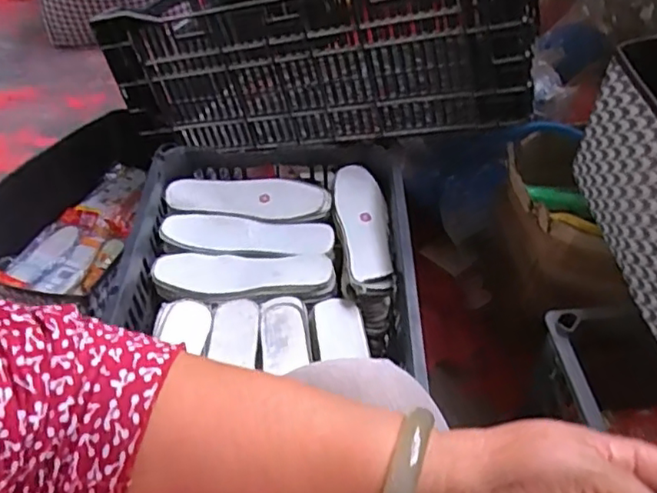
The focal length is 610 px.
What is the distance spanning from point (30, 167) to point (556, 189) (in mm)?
876

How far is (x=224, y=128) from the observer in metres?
0.954

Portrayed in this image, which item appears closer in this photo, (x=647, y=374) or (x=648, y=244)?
(x=648, y=244)

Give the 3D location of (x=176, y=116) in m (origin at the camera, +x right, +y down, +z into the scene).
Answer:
(-0.249, -0.212, 0.992)

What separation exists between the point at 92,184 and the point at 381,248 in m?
0.669

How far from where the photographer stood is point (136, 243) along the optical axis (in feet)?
2.550

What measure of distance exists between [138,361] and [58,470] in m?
0.059

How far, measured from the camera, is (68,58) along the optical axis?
174.9cm

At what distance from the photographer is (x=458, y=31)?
0.724 m

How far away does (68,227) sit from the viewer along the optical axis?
110.1cm

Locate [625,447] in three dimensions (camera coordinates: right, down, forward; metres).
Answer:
(0.141, 0.095, 0.289)

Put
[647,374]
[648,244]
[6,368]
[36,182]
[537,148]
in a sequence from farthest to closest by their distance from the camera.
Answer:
[36,182]
[537,148]
[647,374]
[648,244]
[6,368]

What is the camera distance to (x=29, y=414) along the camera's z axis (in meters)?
0.267

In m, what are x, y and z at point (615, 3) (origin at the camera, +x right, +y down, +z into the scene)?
(0.524, -0.444, 1.107)

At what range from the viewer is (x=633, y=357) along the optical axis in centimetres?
67.4

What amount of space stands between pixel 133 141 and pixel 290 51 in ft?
1.350

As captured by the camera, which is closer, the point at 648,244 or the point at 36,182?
the point at 648,244

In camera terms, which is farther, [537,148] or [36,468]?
[537,148]

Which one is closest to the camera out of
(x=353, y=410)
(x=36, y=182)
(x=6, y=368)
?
(x=6, y=368)

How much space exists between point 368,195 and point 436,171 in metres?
0.169

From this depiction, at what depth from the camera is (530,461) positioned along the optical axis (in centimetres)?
26.0

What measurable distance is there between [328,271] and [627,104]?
1.280 ft

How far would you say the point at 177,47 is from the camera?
0.907m
